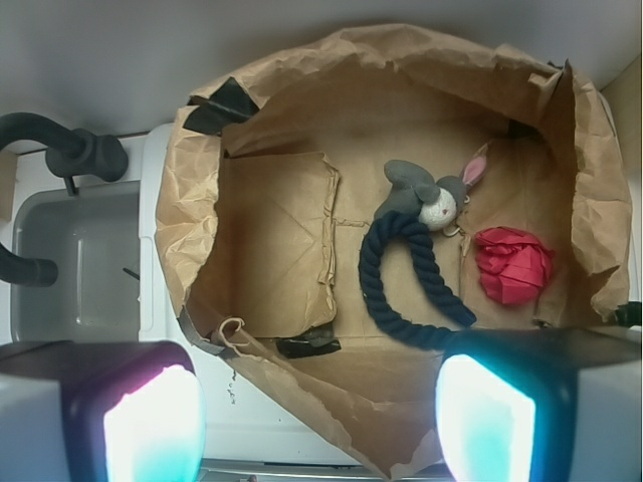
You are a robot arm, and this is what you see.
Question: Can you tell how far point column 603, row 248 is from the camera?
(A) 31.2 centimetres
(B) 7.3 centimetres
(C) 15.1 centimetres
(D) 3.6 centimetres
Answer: (C)

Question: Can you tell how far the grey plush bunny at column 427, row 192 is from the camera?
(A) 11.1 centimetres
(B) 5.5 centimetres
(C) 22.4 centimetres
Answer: (C)

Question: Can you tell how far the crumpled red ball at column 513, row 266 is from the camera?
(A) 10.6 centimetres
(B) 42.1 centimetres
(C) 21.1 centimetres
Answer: (C)

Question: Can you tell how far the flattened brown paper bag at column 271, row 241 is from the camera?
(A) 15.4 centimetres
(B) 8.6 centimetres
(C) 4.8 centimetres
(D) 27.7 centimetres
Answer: (D)

